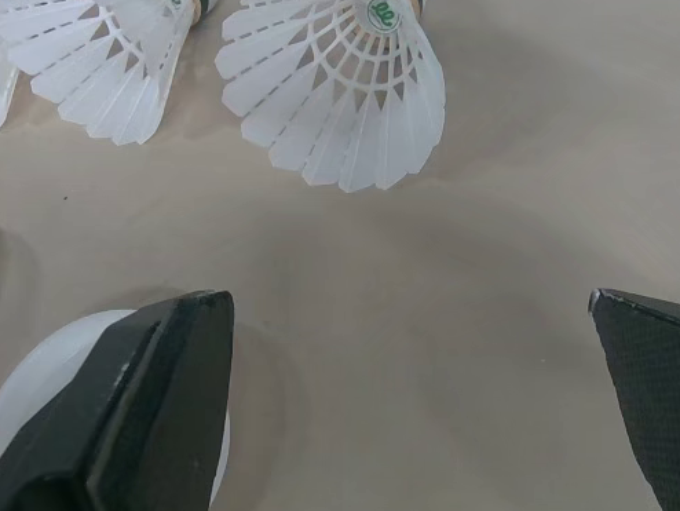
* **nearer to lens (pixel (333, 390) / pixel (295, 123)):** pixel (333, 390)
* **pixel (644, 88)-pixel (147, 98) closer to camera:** pixel (644, 88)
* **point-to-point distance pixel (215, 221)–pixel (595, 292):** 3.9 inches
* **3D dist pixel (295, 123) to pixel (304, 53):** 0.8 inches
